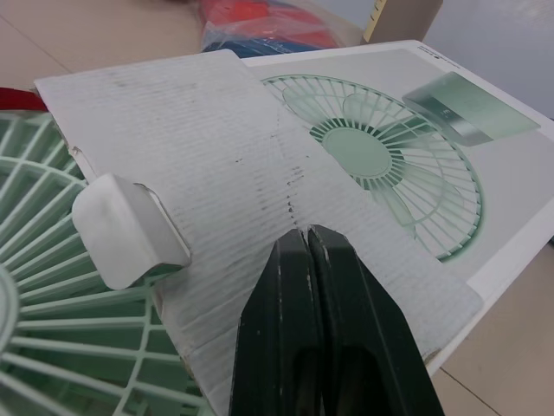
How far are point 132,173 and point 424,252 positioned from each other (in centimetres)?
10.0

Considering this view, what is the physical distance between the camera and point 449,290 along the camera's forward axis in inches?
4.26

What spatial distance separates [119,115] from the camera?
0.399 feet

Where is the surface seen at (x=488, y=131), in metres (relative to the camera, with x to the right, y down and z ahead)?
(0.113, -0.044, 0.182)

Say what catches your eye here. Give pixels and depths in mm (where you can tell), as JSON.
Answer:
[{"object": "cardboard tube", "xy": [407, 13]}, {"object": "pale green fan", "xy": [52, 347], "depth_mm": 83}, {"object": "tan table", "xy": [87, 29]}]

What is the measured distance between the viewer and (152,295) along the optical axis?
0.296ft

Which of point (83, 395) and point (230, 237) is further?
point (230, 237)

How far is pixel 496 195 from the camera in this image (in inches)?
5.78

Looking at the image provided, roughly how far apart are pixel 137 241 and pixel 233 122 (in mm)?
68

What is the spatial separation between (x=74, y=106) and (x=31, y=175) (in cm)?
2.8

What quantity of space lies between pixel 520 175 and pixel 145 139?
0.166m

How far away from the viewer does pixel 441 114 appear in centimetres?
18.1

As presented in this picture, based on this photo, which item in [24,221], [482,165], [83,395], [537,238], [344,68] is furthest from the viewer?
[344,68]

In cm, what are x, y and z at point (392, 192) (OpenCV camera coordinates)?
(4.5, -0.8, 13.4)

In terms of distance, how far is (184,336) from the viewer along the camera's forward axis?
8.3 centimetres

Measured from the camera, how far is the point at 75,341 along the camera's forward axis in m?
0.090

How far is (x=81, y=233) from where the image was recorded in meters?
0.088

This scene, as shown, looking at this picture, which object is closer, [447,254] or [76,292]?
[76,292]
